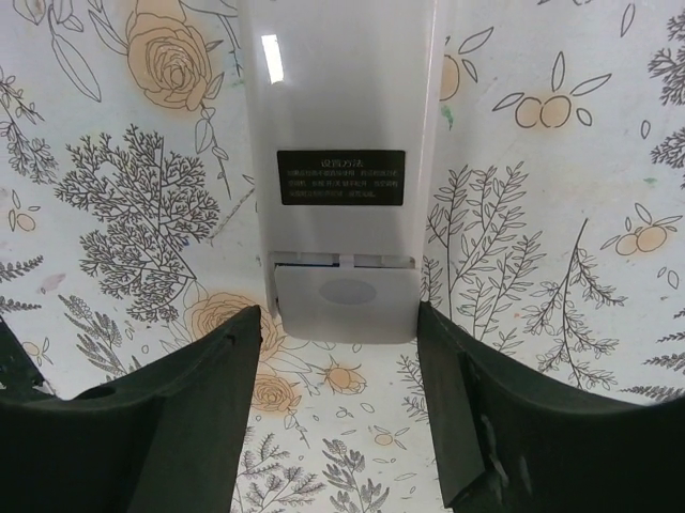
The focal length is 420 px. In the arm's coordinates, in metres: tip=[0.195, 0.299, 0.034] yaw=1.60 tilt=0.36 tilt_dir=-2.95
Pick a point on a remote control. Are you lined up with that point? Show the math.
Remote control: pixel (340, 118)
Where the gripper would land: (339, 315)
Error right in the picture ≈ 0.002 m
Error up in the picture ≈ 0.069 m
Picture right, in the arm's axes = (cos(yaw), sin(yaw)) = (cos(1.60), sin(1.60)) = (-0.029, 1.000)
Picture up, in the arm's axes = (-sin(yaw), cos(yaw)) = (-1.000, -0.029)
Move = error right · picture right + error up · picture up = 0.002 · (-0.029, 1.000) + 0.069 · (-1.000, -0.029) = (-0.069, 0.000) m
Target = tip + move = (0.195, 0.299) + (-0.069, 0.000) = (0.126, 0.299) m
Length of the move = √((-0.069)² + 0.000²) = 0.069 m
Lined up (within 0.02 m)? 0.069 ≥ 0.02, so no
